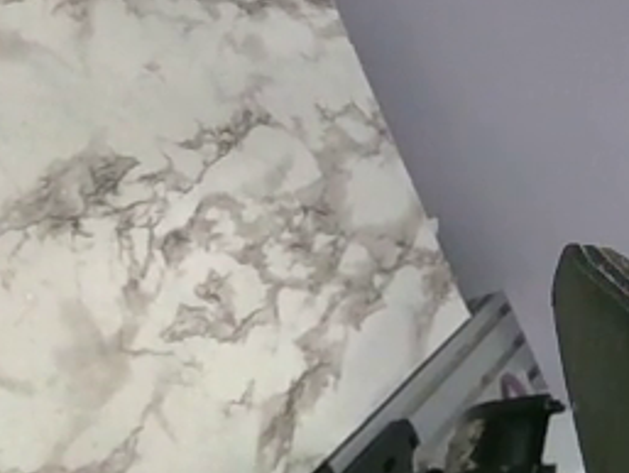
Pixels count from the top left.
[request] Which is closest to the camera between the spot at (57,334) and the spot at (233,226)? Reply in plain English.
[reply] The spot at (57,334), it seems.
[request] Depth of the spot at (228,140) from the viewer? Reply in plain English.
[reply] About 66.9cm.
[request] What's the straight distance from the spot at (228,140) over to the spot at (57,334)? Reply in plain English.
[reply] About 20.0cm.
